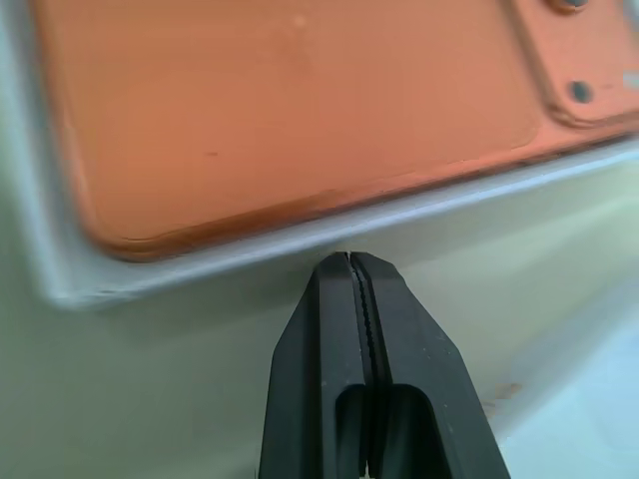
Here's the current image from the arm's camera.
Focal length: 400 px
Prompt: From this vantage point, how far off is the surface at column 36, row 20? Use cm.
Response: 7.8 cm.

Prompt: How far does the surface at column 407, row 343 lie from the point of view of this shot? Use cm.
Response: 6.4 cm.

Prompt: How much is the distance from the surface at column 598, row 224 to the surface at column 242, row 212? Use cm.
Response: 12.0 cm.

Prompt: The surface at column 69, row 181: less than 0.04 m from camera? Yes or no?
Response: No.

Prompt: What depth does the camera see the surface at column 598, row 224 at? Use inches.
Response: 5.1 in.

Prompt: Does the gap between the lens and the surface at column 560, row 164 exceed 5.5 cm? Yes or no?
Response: Yes.

